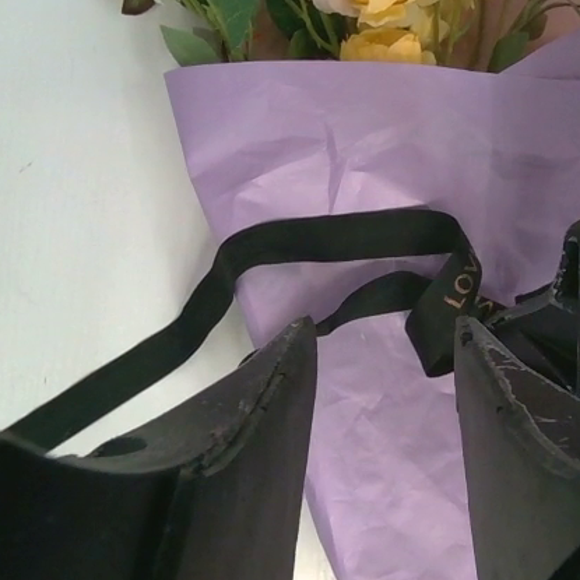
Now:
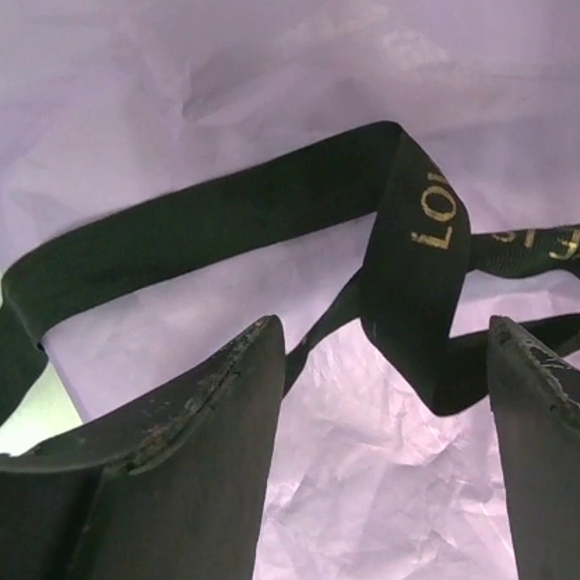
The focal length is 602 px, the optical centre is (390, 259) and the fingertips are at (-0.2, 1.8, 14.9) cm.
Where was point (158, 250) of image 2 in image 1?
[316, 244]
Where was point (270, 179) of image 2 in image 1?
[387, 222]
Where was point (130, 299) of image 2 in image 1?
[295, 266]
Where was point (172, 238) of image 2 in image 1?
[324, 234]
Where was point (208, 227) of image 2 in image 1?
[345, 240]
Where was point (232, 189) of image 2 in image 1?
[364, 222]
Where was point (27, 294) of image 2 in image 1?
[235, 252]
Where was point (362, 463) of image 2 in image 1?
[421, 388]
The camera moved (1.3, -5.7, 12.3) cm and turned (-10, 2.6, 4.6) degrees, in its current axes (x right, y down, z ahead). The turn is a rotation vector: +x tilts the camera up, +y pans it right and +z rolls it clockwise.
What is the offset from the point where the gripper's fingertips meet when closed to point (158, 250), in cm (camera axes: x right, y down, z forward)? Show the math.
Same point in image 1: (316, 244)
Lens distortion: small
Corrected for the turn = (316, 244) rotated by (10, -2.6, -4.6) degrees = (281, 144)
Parallax in x = 281 − 158 = 123 px
Pixels from centre = 281 − 390 = -109 px
Depth = (focal length × move right − pixels from centre × move ahead) / parallax = (602 × 1.3 − (-109) × 12.3) / 123 = (782.6 − (-1340.7)) / 123 = 2123.3 / 123 = 17.3 cm
Right of the camera = (x − centre x) × depth / focal length = (158 − 390) × 17.3 / 602 = -6.7 cm
Down from the camera = (y − centre y) × depth / focal length = (250 − 259) × 17.3 / 602 = -0.3 cm
Offset = (right, down, depth) − fingertips = (-6.7, -0.3, 17.3) − (-0.2, 1.8, 14.9) = (-6.5, -2.1, 2.4) cm
Between the fingers? no
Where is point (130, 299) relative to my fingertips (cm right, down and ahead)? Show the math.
Same point in image 1: (295, 266)
Lens distortion: small
Corrected for the turn = (295, 266) rotated by (10, -2.6, -4.6) degrees = (262, 169)
Parallax in x = 262 − 130 = 132 px
Pixels from centre = 262 − 390 = -128 px
Depth = (focal length × move right − pixels from centre × move ahead) / parallax = (602 × 1.3 − (-128) × 12.3) / 132 = (782.6 − (-1574.4)) / 132 = 2357 / 132 = 17.9 cm
Right of the camera = (x − centre x) × depth / focal length = (130 − 390) × 17.9 / 602 = -7.7 cm
Down from the camera = (y − centre y) × depth / focal length = (299 − 259) × 17.9 / 602 = 1.2 cm
Offset = (right, down, depth) − fingertips = (-7.7, 1.2, 17.9) − (-0.2, 1.8, 14.9) = (-7.5, -0.6, 3.0) cm
Between the fingers? no
